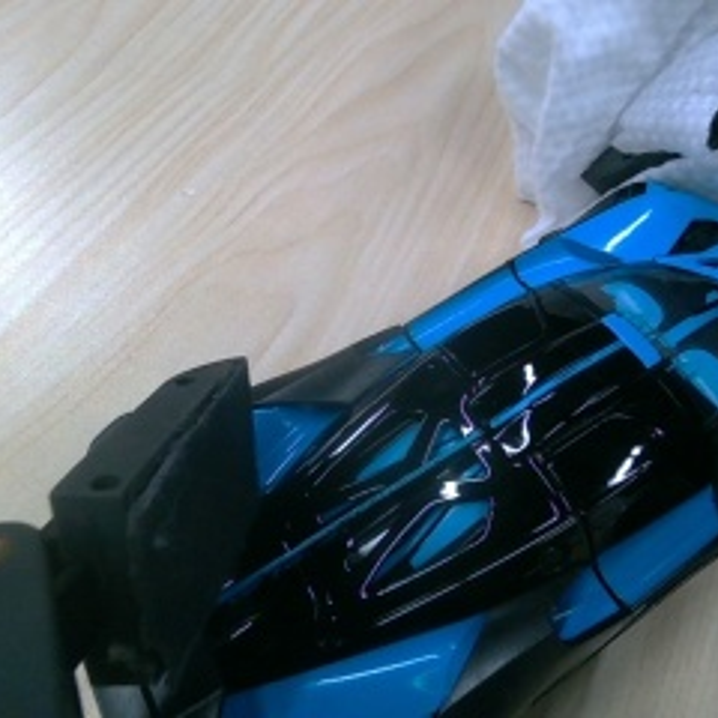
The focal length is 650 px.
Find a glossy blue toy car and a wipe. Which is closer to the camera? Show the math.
Glossy blue toy car: at (489, 516), depth ≈ 9.3 cm
Wipe: at (611, 67), depth ≈ 13.1 cm
Compare the depths: 9.3 < 13.1
Answer: glossy blue toy car
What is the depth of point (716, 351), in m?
0.104
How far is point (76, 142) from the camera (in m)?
0.189
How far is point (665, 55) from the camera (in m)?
0.134
